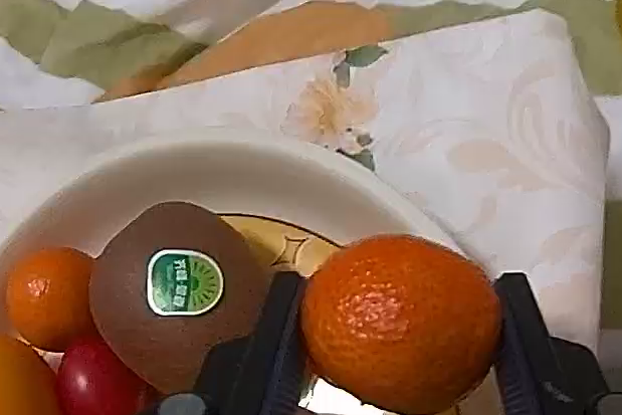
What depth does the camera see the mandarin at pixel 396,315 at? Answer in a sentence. The camera sees the mandarin at pixel 396,315 at a depth of 0.099 meters.
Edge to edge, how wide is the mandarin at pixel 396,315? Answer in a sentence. The mandarin at pixel 396,315 is approximately 0.035 meters in width.
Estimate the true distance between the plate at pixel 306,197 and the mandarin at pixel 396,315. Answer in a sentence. In the real scene, the plate at pixel 306,197 and the mandarin at pixel 396,315 are separated by 0.091 meters, point to point.
